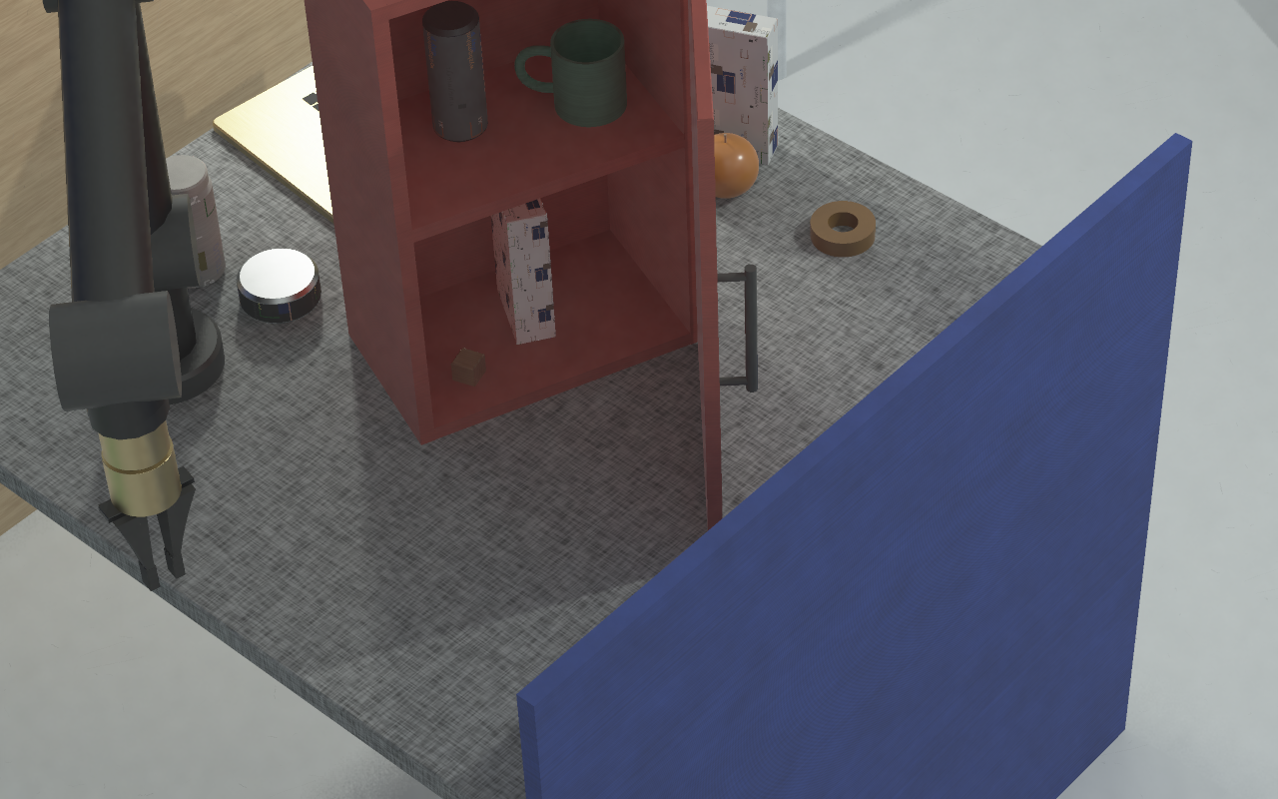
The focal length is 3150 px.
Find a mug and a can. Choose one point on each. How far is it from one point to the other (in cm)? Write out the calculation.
Mug: pixel (582, 72), depth ≈ 297.1 cm
Can: pixel (279, 286), depth ≈ 322.8 cm
Offset across the image ≈ 37.0 cm
Depth offset = 322.8 - 297.1 = 25.7 cm
Distance = sqrt(offset across the image^2 + depth offset^2) = sqrt(37.0^2 + 25.7^2) = 45.0 cm
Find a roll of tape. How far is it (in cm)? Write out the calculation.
Location: (843, 240)
Edges: (811, 229), (875, 229)
Apparent size = 875 - 811 = 64 px
True size ≈ 6.7 cm
Depth = focal length * true size / apparent size = 3150 * 6.7 / 64 = 329.8 cm
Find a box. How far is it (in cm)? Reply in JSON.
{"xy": [524, 271], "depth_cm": 311.6}
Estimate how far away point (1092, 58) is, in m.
4.586
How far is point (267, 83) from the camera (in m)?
3.963
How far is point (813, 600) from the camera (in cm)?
288.6
